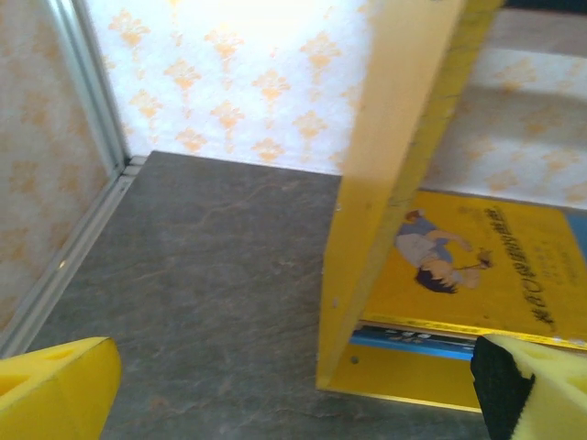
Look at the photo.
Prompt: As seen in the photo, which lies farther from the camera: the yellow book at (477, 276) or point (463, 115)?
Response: point (463, 115)

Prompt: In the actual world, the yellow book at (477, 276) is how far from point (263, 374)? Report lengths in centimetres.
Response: 26.1 cm

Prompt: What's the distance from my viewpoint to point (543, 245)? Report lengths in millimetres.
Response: 340 mm

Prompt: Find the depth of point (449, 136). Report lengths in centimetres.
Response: 59.7 cm

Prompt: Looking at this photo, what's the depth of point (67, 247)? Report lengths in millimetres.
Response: 574 mm

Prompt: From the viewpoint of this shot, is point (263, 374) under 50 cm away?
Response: yes

